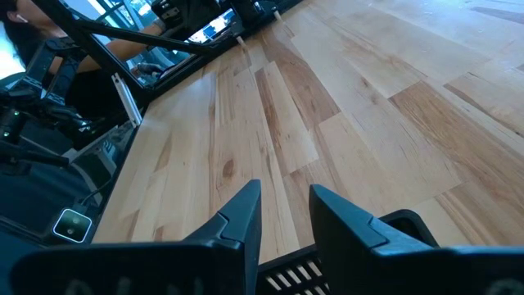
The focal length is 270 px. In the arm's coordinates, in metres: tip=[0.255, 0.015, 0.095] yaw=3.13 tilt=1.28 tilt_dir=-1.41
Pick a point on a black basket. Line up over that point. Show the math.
Black basket: at (290, 274)
Spot straight below the gripper: (369, 289)
Error right in the image ~ -0.034 m
Error up in the image ~ 0.000 m
Image right, in the arm's axes = (cos(yaw), sin(yaw)) = (cos(3.13), sin(3.13)) = (-1.000, 0.012)
Image up, in the arm's axes = (-sin(yaw), cos(yaw)) = (-0.012, -1.000)
Move = error right * image right + error up * image up = -0.034 * (-1.000, 0.012) + 0.000 * (-0.012, -1.000) = (0.034, 0.000) m
Goal = tip + move = (0.255, 0.015) + (0.034, 0.000) = (0.289, 0.015) m
Length of the move = sqrt(0.034**2 + 0.000**2) = 0.034 m
Lined up before moving (within 0.02 m)? 0.034 >= 0.02, so no
